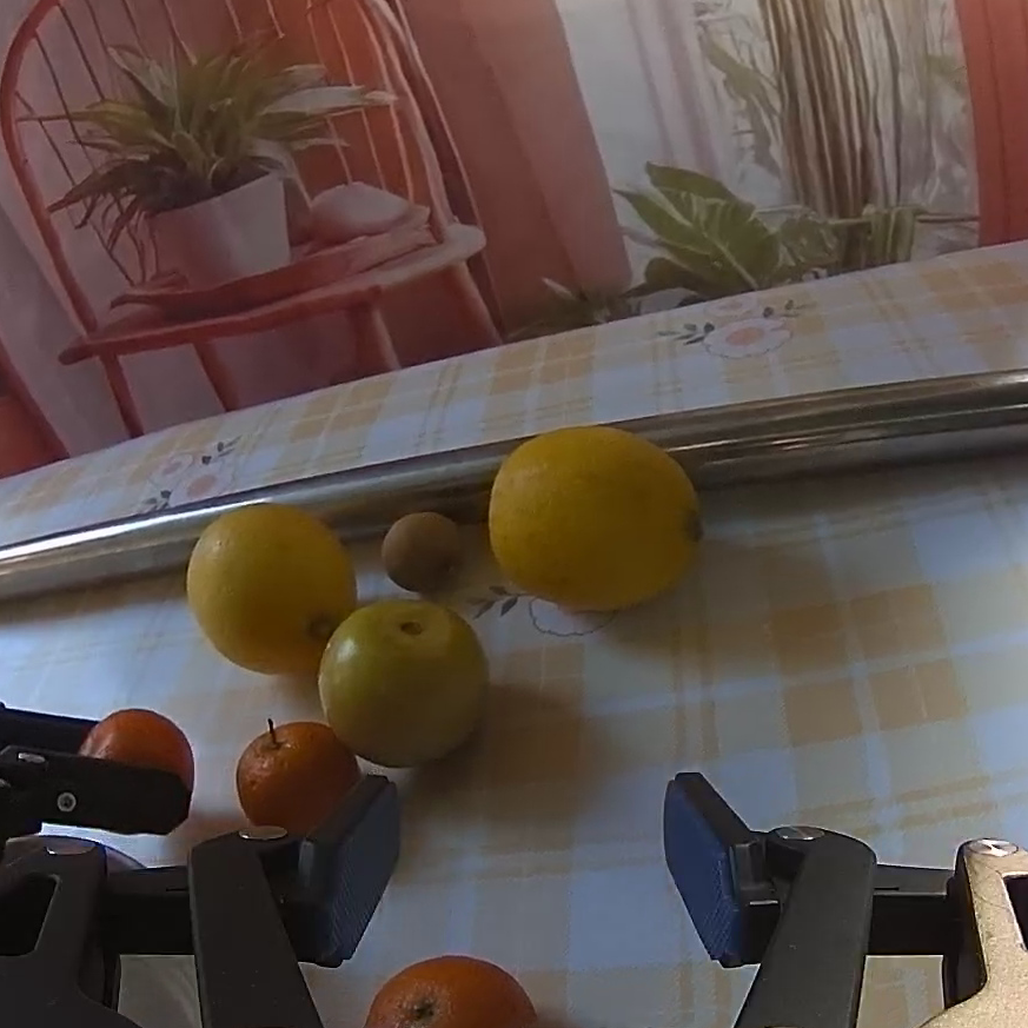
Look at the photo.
A crop window starts centred on the image; to bring it closer to the yellow lemon @ (266, 578), should it slide right or left? left
Suppose the larger lemon @ (594, 521) leans over sideways onto the yellow lemon @ (266, 578). Which side of the larger lemon @ (594, 521) should be propped, left or right, camera's view? left
Suppose the green apple is dragged straight away from the larger lemon @ (594, 521). Which way does it move in the camera's view, left or right? left
